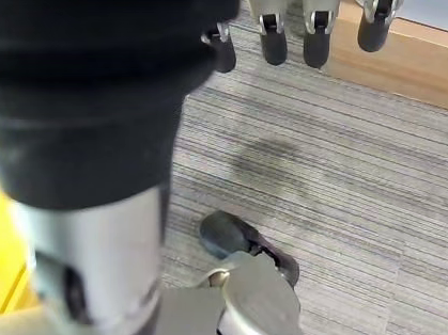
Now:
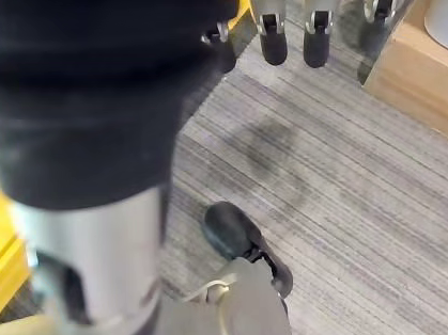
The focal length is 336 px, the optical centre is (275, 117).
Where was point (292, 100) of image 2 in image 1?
[257, 100]
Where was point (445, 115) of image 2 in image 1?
[399, 78]
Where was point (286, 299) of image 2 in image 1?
[295, 285]
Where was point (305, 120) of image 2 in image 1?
[274, 115]
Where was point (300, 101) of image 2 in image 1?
[266, 99]
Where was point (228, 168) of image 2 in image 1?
[212, 178]
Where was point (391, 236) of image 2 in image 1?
[380, 201]
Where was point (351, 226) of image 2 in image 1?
[340, 202]
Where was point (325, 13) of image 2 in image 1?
on the gripper
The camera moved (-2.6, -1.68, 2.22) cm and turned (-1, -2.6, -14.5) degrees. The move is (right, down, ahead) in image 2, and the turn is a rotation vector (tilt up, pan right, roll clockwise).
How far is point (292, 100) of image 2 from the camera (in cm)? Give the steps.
In image 1: (257, 100)
Lens distortion: small
With the camera's turn undone = (257, 100) rotated by (1, 2.6, 14.5) degrees = (278, 92)
Disparity in x = 278 − 292 = -14 px
Pixels from centre = 278 − 275 = 3 px
Depth = (focal length × move right − pixels from centre × move ahead) ÷ disparity = (336 × (-2.6) − 3 × 2.22) ÷ (-14) = (-873.6 − 6.66) ÷ (-14) = -880.26 ÷ (-14) = 62.9 cm
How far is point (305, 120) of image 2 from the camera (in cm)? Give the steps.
In image 1: (274, 115)
Lens distortion: small
With the camera's turn undone = (274, 115) rotated by (1, 2.6, 14.5) degrees = (290, 111)
Disparity in x = 290 − 305 = -15 px
Pixels from centre = 290 − 275 = 15 px
Depth = (focal length × move right − pixels from centre × move ahead) ÷ disparity = (336 × (-2.6) − 15 × 2.22) ÷ (-15) = (-873.6 − 33.3) ÷ (-15) = -906.9 ÷ (-15) = 60.5 cm
